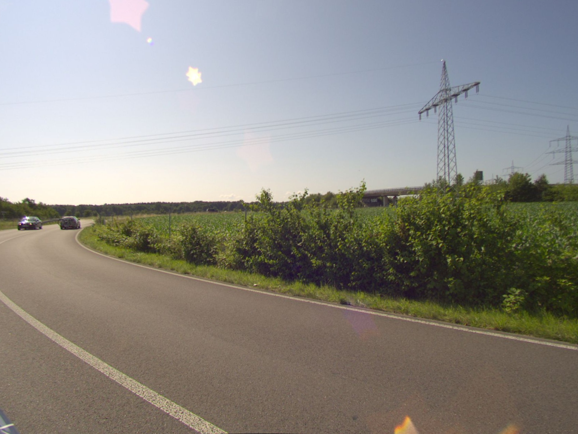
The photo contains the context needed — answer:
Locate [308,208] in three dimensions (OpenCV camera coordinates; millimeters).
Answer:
(480, -214, 9183)

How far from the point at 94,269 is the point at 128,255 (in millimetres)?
3734

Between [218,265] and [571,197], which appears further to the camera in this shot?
[571,197]

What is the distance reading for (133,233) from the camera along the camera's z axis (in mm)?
17958

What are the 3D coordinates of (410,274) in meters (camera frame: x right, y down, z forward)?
(2.56, 1.17, 7.84)

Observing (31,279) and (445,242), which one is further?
(31,279)

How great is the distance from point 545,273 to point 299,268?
16.1ft

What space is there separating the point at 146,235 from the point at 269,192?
833cm

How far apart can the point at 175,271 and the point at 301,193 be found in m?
4.84

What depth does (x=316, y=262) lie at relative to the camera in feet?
29.9

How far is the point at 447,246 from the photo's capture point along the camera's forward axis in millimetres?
7426

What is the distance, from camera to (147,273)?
10.8m

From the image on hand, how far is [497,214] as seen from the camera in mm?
6893

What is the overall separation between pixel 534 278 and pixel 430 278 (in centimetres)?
171

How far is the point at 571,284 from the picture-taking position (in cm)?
630

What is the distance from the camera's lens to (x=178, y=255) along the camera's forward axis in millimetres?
13478

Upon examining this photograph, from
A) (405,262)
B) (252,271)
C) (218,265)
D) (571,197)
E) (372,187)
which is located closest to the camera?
(405,262)

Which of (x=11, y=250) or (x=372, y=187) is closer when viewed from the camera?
(x=372, y=187)

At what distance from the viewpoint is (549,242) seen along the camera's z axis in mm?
6425

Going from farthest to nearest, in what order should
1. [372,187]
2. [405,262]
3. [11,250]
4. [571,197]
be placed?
[571,197] → [11,250] → [372,187] → [405,262]

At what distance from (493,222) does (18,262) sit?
48.4 feet

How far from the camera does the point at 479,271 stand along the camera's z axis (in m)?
6.97

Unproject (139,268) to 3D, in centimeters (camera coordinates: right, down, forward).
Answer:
(-500, 169, 1174)
